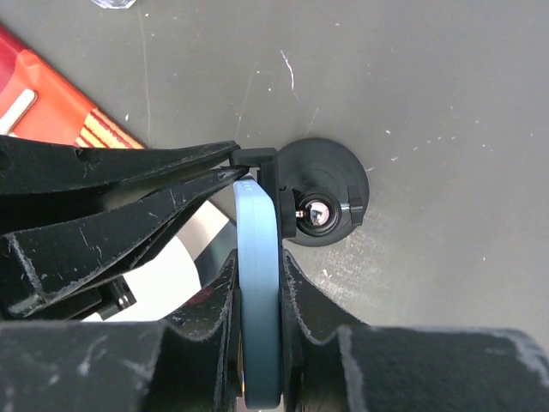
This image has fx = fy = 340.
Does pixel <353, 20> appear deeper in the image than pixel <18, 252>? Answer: Yep.
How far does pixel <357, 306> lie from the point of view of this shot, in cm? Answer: Roughly 37.5 centimeters.
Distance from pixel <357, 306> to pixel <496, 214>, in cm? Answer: Roughly 17.9 centimeters.
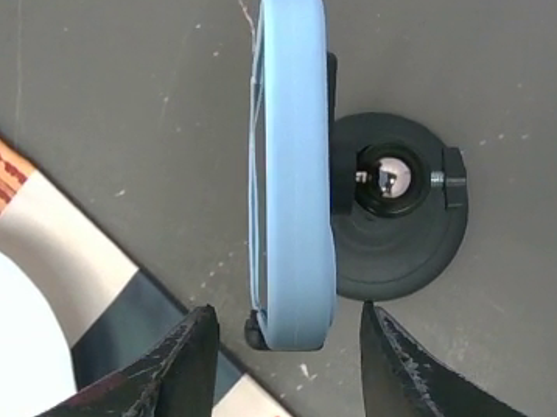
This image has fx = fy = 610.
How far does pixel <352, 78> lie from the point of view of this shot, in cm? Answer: Roughly 37.9 centimeters.
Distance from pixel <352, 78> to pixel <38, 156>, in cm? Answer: Roughly 20.7 centimeters.
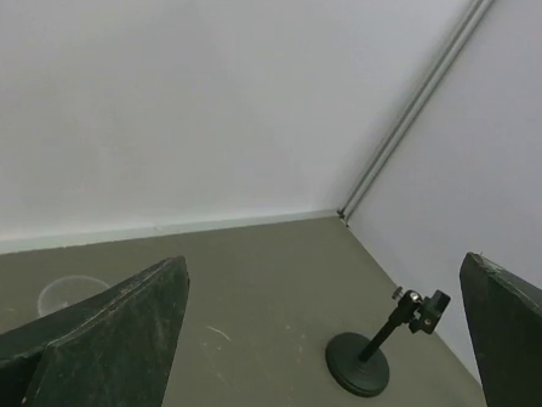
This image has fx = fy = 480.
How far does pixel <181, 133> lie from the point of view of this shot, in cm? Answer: Roughly 71.7 centimeters.
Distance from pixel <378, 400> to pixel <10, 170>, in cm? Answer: Roughly 60.8 centimeters.
